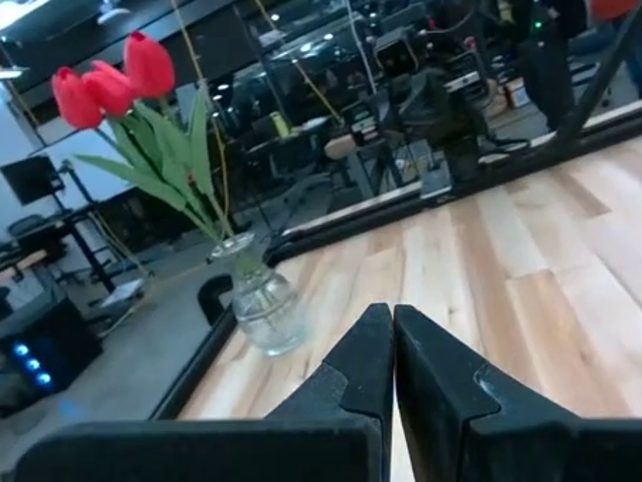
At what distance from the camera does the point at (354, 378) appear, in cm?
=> Its depth is about 6.9 cm.
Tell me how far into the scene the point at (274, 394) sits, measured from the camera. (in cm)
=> Approximately 44.9 cm.
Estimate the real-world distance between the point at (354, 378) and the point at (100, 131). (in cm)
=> I get 41.2 cm.
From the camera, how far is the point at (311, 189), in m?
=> About 4.985 m.
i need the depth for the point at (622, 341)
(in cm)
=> Approximately 31.3 cm.
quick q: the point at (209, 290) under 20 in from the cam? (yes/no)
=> no
